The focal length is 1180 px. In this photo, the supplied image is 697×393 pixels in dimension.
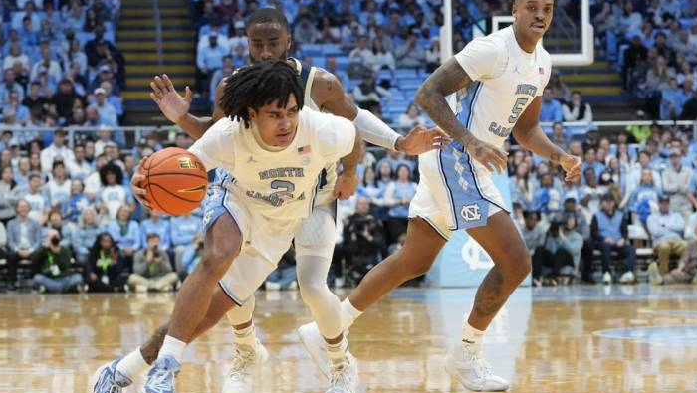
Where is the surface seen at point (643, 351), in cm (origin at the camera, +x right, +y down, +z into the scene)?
(208, 109, 834)

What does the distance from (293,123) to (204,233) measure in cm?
75

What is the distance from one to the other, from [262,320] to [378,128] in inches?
202

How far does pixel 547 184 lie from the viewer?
18.4m

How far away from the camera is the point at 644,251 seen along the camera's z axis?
1856cm

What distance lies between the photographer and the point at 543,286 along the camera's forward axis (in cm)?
1740

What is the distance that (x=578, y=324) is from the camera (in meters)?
10.6

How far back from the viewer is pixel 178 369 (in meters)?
5.42

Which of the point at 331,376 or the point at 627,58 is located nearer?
the point at 331,376

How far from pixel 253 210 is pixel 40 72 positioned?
618 inches

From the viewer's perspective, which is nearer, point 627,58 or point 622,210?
point 622,210

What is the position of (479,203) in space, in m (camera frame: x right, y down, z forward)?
(0.77, 0.04, 6.94)

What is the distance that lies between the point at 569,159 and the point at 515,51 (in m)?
0.73

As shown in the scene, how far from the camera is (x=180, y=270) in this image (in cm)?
1719

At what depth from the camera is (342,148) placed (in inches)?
236

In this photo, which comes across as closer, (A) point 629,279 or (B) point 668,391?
(B) point 668,391

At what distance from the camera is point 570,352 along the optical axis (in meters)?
8.34

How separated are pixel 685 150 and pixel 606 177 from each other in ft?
5.42

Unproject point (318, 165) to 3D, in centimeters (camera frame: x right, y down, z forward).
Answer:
(-15, -16, 599)

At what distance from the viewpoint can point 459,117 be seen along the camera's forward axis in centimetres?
717

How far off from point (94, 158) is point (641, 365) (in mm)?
12368

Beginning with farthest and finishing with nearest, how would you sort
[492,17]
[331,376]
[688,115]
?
[688,115] > [492,17] > [331,376]

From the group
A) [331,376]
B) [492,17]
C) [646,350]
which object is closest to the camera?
[331,376]
